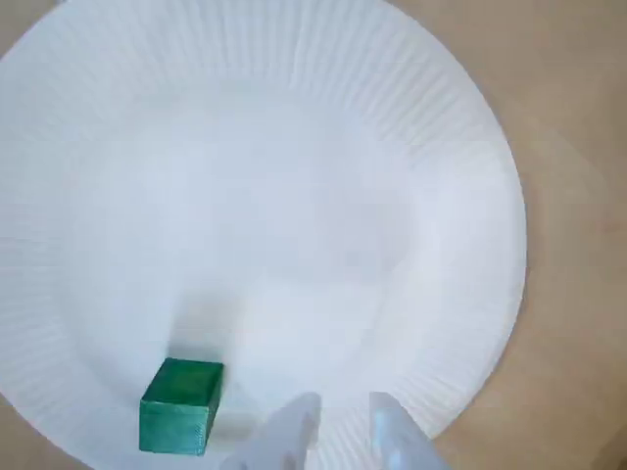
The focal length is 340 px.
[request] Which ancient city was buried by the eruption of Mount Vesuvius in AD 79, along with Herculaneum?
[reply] Pompeii was buried by the eruption of Vesuvius in AD 79.
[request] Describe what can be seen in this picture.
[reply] Seen from above, a white plate with a ridged rim rests on a tan surface with a small green block on it, while two blurry pale gripper fingers reach in from the bottom.
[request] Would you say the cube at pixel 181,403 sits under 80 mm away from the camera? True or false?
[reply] False
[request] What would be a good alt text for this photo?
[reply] A green block sits near the edge of a white paper plate, with gripper fingers in the foreground.
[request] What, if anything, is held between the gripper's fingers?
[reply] Nothing
